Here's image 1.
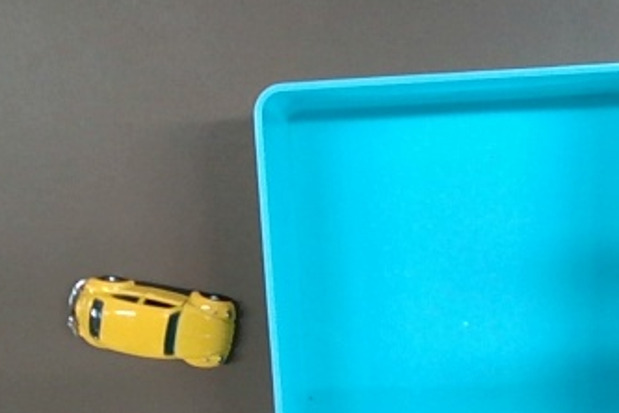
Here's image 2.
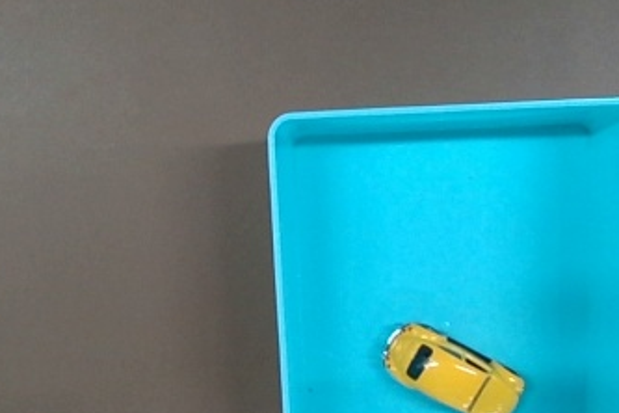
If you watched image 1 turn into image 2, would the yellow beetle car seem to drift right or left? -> right
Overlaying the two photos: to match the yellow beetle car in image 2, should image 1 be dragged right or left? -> right
